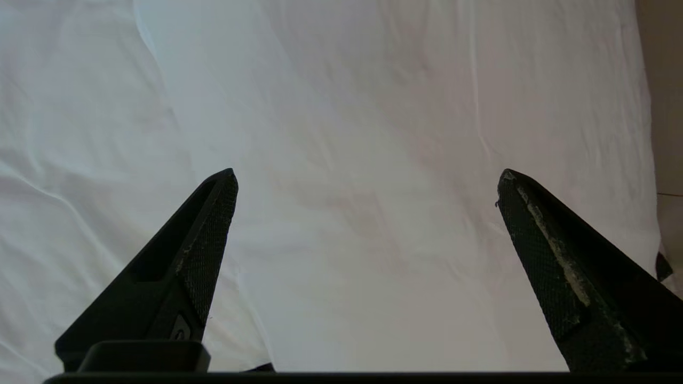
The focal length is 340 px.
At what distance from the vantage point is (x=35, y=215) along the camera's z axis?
1.141ft

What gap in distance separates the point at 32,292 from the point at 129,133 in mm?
197

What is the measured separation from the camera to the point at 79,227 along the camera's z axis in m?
0.354

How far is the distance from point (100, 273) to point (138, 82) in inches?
8.06

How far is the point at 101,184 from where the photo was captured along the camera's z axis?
351mm

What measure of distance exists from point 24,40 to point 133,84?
104 mm

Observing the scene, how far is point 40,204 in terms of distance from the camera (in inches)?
13.66

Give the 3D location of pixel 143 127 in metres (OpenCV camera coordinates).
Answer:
(-0.203, -0.067, 0.348)

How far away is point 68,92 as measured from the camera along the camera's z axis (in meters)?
0.337

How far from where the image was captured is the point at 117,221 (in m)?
0.357

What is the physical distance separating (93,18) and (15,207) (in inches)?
8.09

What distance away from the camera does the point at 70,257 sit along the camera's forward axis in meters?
0.357

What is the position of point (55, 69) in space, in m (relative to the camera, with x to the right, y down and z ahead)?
(-0.281, -0.122, 0.334)

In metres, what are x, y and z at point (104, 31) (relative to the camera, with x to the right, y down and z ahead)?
(-0.234, -0.159, 0.334)

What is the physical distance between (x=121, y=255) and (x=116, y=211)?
0.047 m

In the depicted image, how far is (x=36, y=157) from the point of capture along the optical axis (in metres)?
0.341

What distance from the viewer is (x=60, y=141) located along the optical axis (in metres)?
0.342

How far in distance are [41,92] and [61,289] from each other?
203mm
